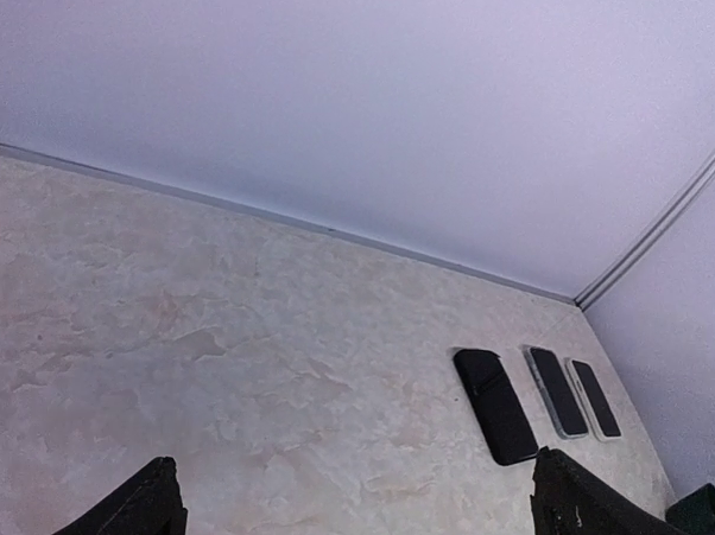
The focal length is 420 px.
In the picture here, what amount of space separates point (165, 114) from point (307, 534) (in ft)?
1.39

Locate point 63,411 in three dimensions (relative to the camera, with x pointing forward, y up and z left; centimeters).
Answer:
(23.1, -9.9, 20.5)

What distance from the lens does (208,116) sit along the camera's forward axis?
1.375 feet

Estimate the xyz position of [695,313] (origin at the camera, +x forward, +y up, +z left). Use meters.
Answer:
(0.651, -0.090, -0.681)

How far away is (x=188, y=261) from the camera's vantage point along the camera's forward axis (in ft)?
1.27

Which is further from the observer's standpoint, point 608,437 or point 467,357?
point 608,437

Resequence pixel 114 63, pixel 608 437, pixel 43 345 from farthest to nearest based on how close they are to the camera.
pixel 608 437 > pixel 114 63 > pixel 43 345

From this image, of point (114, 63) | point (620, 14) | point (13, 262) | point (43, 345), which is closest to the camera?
point (43, 345)

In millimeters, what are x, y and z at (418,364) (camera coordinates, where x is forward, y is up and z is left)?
(452, -107, -68)

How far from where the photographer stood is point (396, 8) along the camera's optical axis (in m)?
0.38

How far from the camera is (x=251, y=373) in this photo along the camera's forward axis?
13.37 inches

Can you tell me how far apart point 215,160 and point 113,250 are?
0.555 feet

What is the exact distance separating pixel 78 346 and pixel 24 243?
0.12 meters

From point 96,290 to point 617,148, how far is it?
0.73 meters

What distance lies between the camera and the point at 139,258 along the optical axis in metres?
0.36

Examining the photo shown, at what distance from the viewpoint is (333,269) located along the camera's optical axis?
0.49 meters

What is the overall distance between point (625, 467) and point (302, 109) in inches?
27.08

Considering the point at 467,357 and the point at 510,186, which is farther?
the point at 510,186

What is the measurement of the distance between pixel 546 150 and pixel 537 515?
1.871ft

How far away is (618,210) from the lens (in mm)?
689

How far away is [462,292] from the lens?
608 millimetres

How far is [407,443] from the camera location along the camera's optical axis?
1.205ft

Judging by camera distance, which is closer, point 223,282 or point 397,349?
point 223,282
